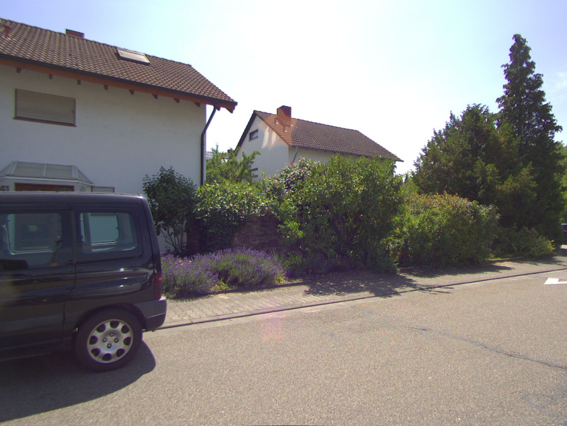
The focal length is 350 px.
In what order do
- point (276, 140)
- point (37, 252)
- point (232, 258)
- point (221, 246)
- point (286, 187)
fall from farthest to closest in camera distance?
point (276, 140)
point (286, 187)
point (221, 246)
point (232, 258)
point (37, 252)

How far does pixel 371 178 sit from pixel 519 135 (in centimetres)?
1653

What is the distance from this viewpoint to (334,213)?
1037 centimetres

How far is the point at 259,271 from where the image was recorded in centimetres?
803

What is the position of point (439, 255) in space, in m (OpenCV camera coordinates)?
(5.12, 1.35, 11.36)

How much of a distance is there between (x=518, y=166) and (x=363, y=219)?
11418 mm

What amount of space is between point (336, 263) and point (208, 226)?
3.59 meters

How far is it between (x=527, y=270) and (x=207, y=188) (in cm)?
1020

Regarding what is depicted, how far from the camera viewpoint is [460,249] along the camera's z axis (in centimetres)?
1162

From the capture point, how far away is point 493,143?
17.5 m

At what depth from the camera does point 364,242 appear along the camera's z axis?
9949 mm

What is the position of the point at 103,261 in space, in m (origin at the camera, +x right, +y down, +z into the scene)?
(-1.81, 0.47, 3.54)

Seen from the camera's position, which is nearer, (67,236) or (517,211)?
(67,236)

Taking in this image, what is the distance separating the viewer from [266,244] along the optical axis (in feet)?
33.6

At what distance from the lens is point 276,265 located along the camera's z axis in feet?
29.3

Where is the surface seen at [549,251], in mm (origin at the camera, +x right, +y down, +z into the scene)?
(12239, 1684, 15888)

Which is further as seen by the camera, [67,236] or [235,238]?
[235,238]

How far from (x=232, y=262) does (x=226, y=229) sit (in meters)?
1.70

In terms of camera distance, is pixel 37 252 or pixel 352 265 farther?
pixel 352 265

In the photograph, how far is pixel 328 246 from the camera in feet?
37.7

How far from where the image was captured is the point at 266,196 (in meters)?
10.8

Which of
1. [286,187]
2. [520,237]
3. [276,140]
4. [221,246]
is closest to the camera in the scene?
[221,246]

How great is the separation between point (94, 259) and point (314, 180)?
6029mm
